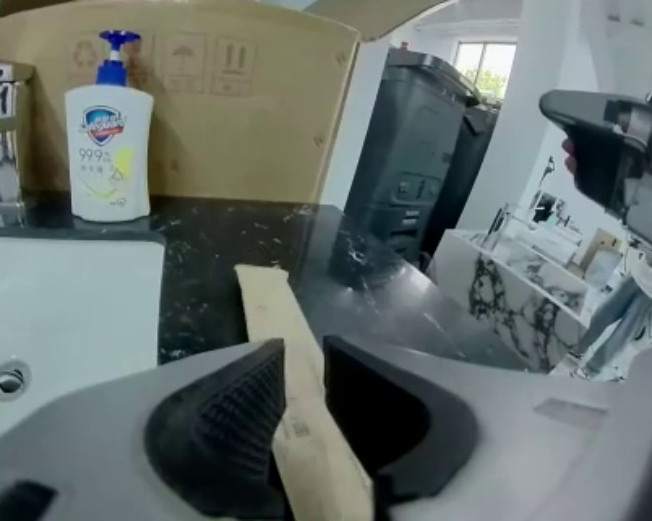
Work out how much farther the spot at [351, 12] lies from the camera than the black marble counter located at [260, 237] does.
[1] 12.5 cm [2] 23.4 cm [3] 6.6 cm [4] 3.5 cm
[3] 6.6 cm
How distant is the spot at [179, 114] from the black marble counter located at [260, 237]?
[1] 7.9 cm [2] 12.1 cm [3] 5.1 cm [4] 18.6 cm
[4] 18.6 cm
Estimate depth: the spot at [122, 357].
[1] 5.7 cm [2] 11.6 cm
[2] 11.6 cm
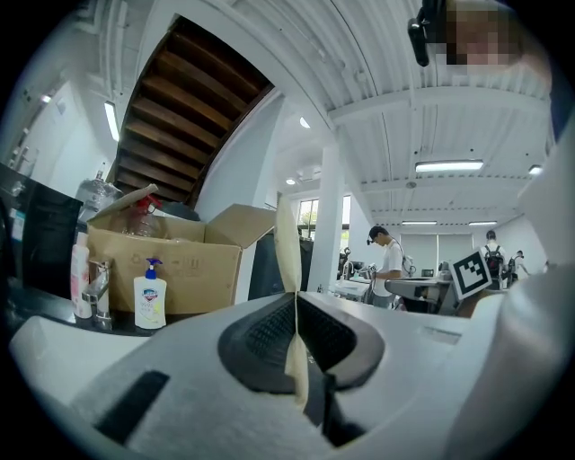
Work out how much farther the spot at [356, 193] lies from the camera than the spot at [399, 155] does.
[1] 110.1 cm [2] 253.4 cm [3] 167.0 cm
[1] 110.1 cm
How distant is the spot at [269, 104] from the spot at [356, 214]?
[1] 302.7 cm [2] 895.4 cm [3] 176.0 cm [4] 520.6 cm
[4] 520.6 cm
Estimate depth: the spot at [172, 192].
[1] 88.9 cm [2] 167.6 cm
[2] 167.6 cm
